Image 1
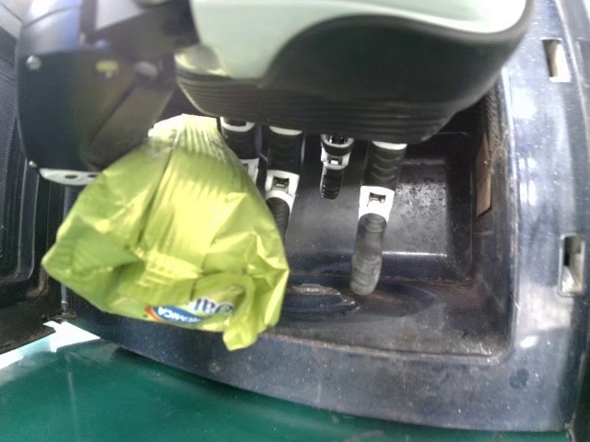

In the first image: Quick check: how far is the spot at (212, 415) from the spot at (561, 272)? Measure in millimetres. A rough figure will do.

About 190 millimetres.

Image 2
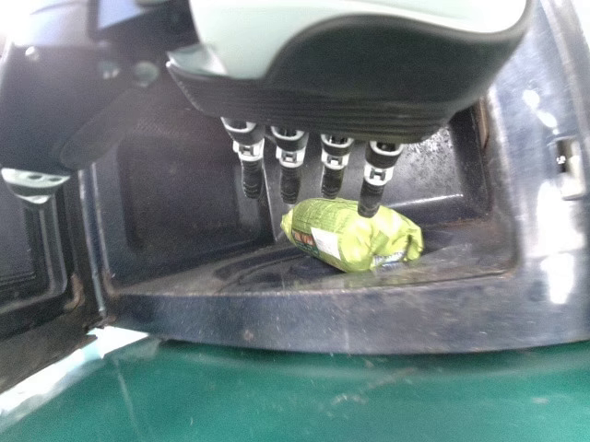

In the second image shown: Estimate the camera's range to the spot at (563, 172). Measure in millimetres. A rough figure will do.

Roughly 124 millimetres from the viewpoint.

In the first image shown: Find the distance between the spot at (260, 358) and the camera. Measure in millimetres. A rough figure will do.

Approximately 172 millimetres.

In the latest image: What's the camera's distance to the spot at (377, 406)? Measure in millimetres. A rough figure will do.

It's 139 millimetres away.

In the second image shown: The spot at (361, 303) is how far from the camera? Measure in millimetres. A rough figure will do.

About 167 millimetres from the camera.

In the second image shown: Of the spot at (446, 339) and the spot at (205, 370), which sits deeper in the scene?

I think the spot at (205, 370).

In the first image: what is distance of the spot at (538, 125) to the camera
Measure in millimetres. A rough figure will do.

134 millimetres.

